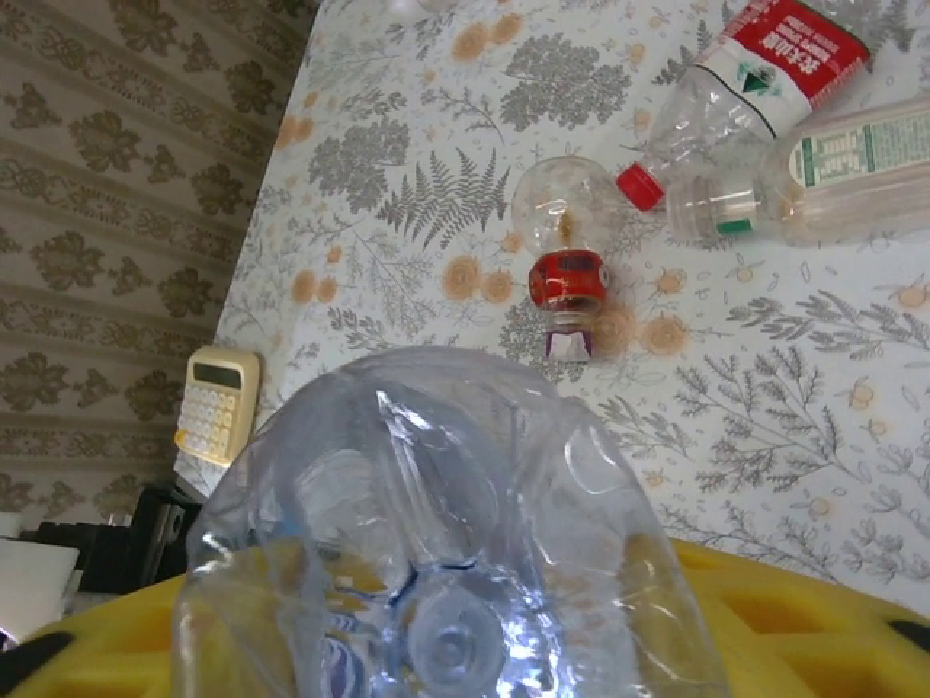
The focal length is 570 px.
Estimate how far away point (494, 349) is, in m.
0.471
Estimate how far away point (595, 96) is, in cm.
45.9
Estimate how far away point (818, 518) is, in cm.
32.5
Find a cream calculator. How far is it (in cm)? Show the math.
Location: (221, 391)
Edges: (208, 460), (228, 348)
Span in the image = sqrt((228 - 208)^2 + (460 - 348)^2) = 114 px
Physical span ≈ 12.8 cm
Depth = focal length * physical span / span in the image = 570 * 12.8 / 114 = 64.0 cm
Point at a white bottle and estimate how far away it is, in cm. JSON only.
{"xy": [847, 178], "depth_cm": 29.5}
